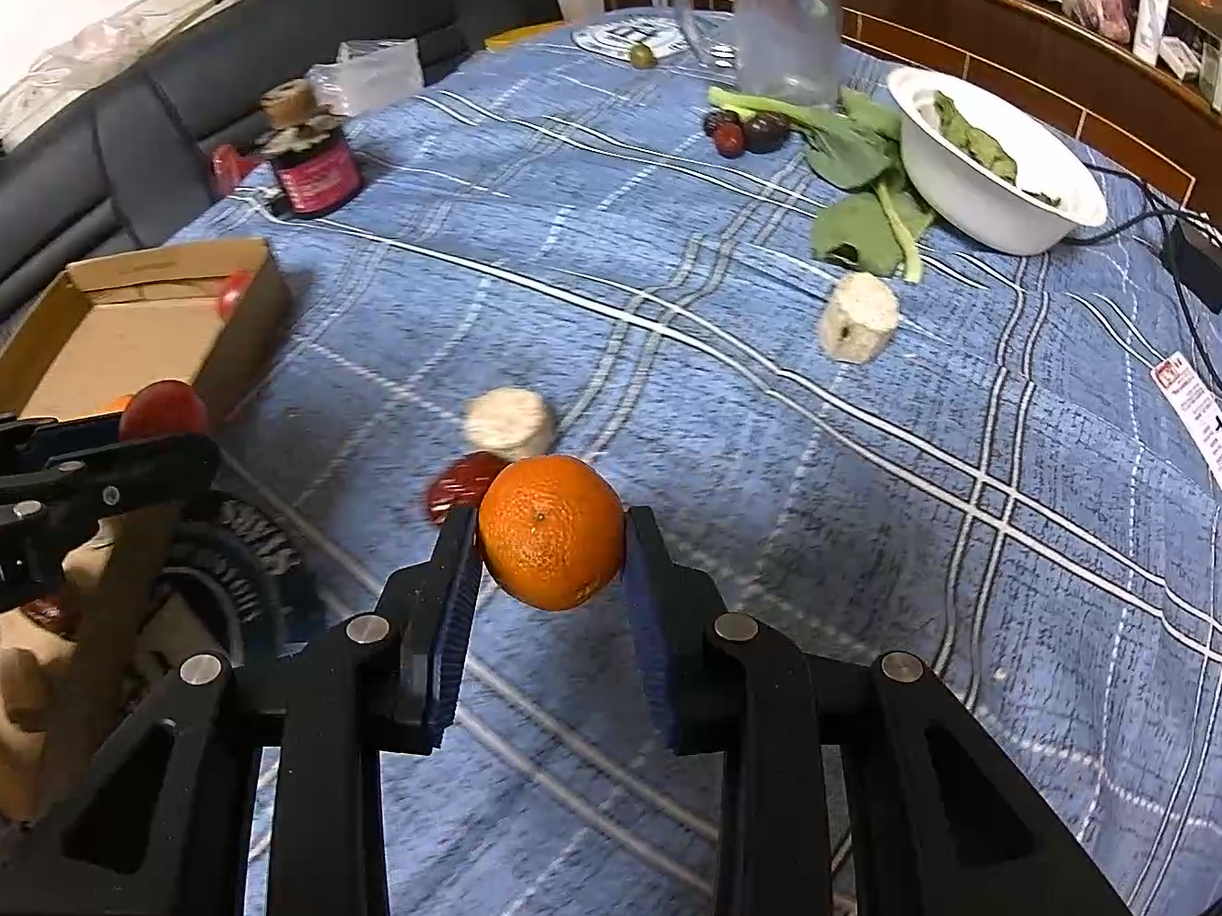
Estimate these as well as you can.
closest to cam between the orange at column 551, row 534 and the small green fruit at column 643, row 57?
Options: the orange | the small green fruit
the orange
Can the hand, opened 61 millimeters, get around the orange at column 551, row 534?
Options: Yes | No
Yes
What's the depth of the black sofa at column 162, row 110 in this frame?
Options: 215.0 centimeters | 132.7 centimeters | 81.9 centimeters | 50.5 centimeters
81.9 centimeters
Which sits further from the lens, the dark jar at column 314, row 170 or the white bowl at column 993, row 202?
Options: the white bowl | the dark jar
the dark jar
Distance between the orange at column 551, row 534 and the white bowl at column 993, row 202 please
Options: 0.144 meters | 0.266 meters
0.266 meters
